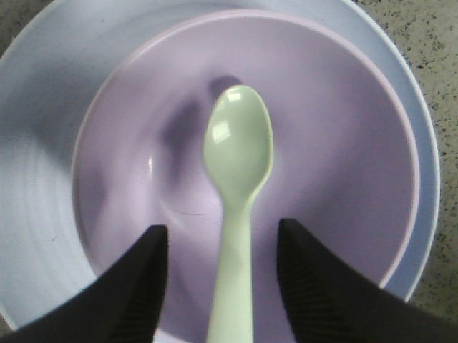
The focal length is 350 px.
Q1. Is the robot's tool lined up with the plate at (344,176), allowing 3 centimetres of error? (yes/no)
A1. No

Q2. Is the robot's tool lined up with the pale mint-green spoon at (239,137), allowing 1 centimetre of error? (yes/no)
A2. No

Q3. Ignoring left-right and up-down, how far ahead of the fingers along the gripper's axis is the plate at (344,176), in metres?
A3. 0.048 metres

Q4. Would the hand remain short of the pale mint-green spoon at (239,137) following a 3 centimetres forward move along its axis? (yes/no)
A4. Yes

